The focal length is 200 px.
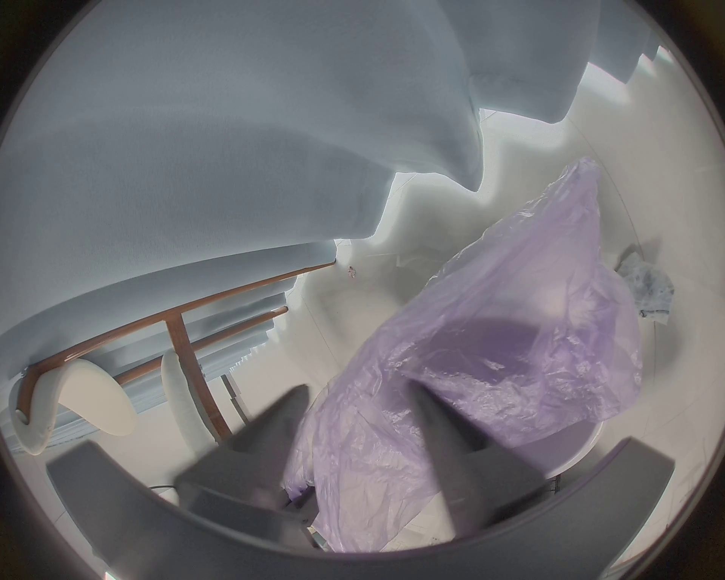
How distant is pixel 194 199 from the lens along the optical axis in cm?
12.1

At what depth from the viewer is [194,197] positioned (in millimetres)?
120

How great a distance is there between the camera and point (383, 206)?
0.34 meters

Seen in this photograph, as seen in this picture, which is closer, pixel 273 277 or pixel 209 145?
pixel 209 145

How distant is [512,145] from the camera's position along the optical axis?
0.22 meters

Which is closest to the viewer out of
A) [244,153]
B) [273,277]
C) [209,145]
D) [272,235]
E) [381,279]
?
[209,145]

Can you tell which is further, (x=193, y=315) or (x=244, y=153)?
(x=193, y=315)

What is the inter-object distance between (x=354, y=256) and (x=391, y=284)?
0.377 feet

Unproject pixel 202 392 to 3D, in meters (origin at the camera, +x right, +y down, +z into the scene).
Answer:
(-0.266, 0.171, 0.247)

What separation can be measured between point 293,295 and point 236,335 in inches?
9.54

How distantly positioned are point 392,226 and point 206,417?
1.537 feet

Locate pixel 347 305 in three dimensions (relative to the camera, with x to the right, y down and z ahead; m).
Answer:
(-0.037, 0.041, 0.522)

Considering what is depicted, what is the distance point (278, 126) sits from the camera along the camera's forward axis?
139mm

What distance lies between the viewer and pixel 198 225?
0.442ft

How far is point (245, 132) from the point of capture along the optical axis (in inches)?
4.82

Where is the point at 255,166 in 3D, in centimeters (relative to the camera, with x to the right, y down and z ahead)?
(-9.8, -11.4, 14.8)

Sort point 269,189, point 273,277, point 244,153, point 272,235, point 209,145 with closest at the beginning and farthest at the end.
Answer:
point 209,145 < point 244,153 < point 269,189 < point 272,235 < point 273,277

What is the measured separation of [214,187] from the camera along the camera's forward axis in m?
0.13

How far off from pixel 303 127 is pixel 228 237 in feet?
0.44

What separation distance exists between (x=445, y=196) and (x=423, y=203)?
4.4cm

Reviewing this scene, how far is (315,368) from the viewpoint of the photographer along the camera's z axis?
2.247 feet

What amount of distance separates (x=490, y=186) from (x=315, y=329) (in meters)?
0.59

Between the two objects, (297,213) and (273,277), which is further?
(273,277)
